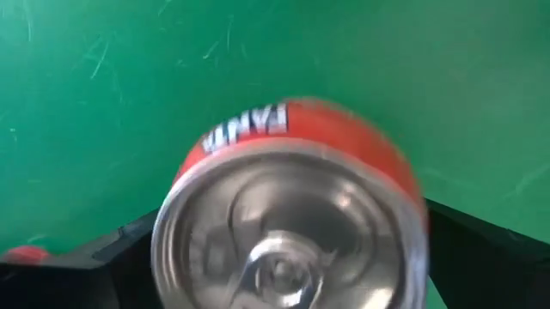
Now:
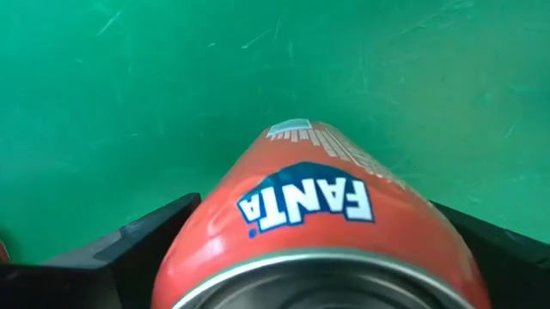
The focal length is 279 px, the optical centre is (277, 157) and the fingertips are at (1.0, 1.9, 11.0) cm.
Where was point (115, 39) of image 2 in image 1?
[105, 79]
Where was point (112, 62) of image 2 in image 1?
[107, 97]
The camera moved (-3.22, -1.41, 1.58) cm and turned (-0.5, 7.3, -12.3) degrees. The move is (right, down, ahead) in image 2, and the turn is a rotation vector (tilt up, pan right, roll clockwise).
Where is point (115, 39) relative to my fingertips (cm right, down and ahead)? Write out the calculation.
Same point in image 1: (105, 79)
Lens distortion: small
Without the rotation = (105, 79) rotated by (0.5, -7.3, 12.3) degrees = (75, 27)
Parallax in x = 75 − 115 = -40 px
Pixels from centre = 75 − 277 = -202 px
Depth = (focal length × move right − pixels from centre × move ahead) ÷ parallax = (279 × (-3.22) − (-202) × 1.58) ÷ (-40) = (-898.38 − (-319.16)) ÷ (-40) = -579.22 ÷ (-40) = 14.5 cm
Right of the camera = (x − centre x) × depth ÷ focal length = (115 − 277) × 14.5 ÷ 279 = -8.4 cm
Down from the camera = (y − centre y) × depth ÷ focal length = (39 − 157) × 14.5 ÷ 279 = -6.1 cm
From the fingertips = (right, down, depth) − fingertips = (-8.4, -6.1, 14.5) − (1.0, 1.9, 11.0) = (-9.4, -8.0, 3.5) cm
Is that point where the fingertips would close? no
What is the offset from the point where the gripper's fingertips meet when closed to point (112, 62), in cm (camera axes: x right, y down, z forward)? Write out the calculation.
Same point in image 1: (107, 97)
Lens distortion: small
Without the rotation = (107, 97) rotated by (0.5, -7.3, 12.3) degrees = (73, 47)
Parallax in x = 73 − 112 = -39 px
Pixels from centre = 73 − 277 = -204 px
Depth = (focal length × move right − pixels from centre × move ahead) ÷ parallax = (279 × (-3.22) − (-204) × 1.58) ÷ (-39) = (-898.38 − (-322.32)) ÷ (-39) = -576.06 ÷ (-39) = 14.8 cm
Right of the camera ≈ -8.9 cm
Down from the camera ≈ -5.1 cm
From the fingertips = (right, down, depth) − fingertips = (-8.9, -5.1, 14.8) − (1.0, 1.9, 11.0) = (-9.9, -7.0, 3.8) cm
Is that point where the fingertips would close? no
